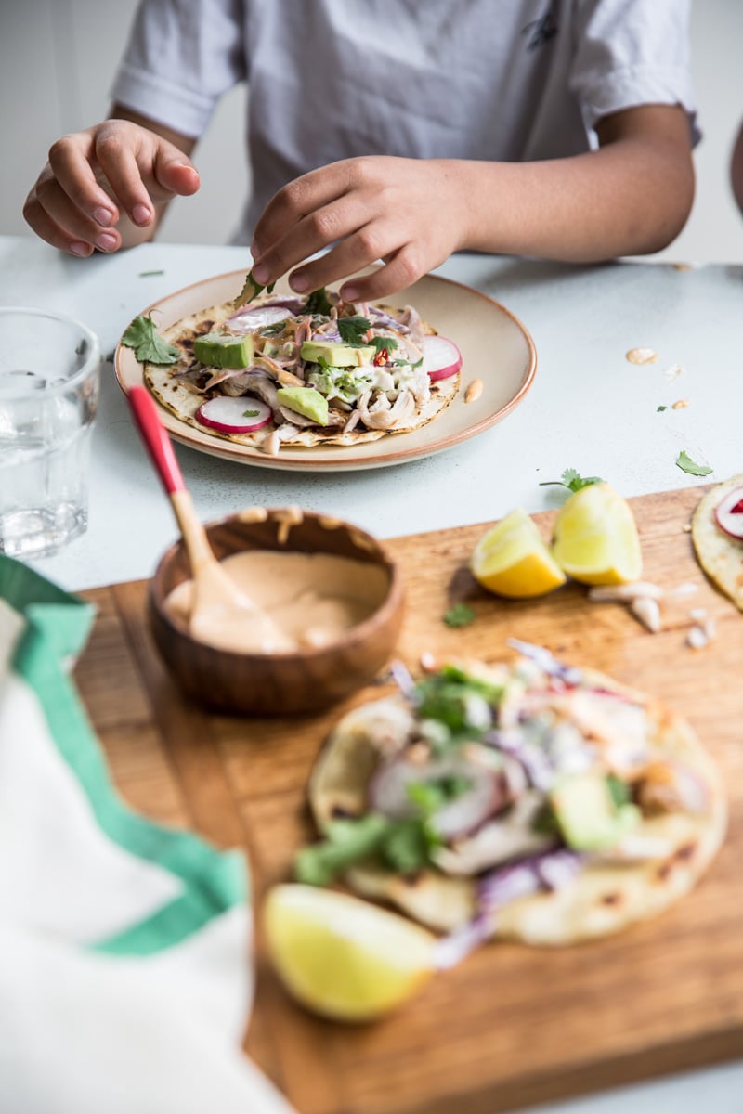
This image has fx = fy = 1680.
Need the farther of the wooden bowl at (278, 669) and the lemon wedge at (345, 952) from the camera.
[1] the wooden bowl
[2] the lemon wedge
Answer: [1]
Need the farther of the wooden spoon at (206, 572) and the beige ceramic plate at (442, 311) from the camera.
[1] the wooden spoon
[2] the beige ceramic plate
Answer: [2]
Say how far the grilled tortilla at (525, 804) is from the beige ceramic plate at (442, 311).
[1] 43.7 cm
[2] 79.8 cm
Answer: [1]
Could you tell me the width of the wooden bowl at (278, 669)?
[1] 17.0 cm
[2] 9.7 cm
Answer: [2]
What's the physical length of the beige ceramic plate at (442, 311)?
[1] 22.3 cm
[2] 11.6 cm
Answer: [1]
